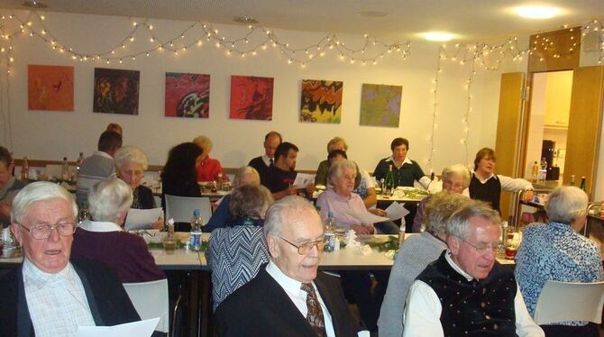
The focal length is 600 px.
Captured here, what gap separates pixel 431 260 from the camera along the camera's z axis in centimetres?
320

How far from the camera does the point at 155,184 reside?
7344mm

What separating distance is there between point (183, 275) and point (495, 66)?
265 inches

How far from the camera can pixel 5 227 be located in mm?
4207

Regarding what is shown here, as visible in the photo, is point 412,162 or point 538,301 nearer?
point 538,301

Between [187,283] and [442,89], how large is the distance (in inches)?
245

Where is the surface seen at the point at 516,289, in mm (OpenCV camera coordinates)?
(1018, 576, 2859)

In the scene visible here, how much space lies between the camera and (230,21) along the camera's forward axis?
26.3 ft

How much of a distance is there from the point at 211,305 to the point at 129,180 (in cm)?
165

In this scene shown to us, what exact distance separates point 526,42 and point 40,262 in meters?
7.86

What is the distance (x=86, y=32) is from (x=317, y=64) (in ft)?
10.9

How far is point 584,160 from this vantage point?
7238 millimetres

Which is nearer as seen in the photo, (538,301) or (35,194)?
(35,194)

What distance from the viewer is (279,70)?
891 centimetres

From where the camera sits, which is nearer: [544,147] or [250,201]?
[250,201]

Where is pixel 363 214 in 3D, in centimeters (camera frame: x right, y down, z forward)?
(53, 39, 514)

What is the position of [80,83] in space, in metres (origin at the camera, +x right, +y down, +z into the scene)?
(-3.10, -1.19, 8.43)

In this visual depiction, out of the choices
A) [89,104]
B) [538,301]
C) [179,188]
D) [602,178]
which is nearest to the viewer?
[538,301]

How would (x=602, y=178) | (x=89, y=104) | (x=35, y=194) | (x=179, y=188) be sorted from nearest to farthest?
(x=35, y=194), (x=179, y=188), (x=602, y=178), (x=89, y=104)

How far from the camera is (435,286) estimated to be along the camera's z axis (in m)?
2.70

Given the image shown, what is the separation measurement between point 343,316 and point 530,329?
97 centimetres

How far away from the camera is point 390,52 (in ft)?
30.2

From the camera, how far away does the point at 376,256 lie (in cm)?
427
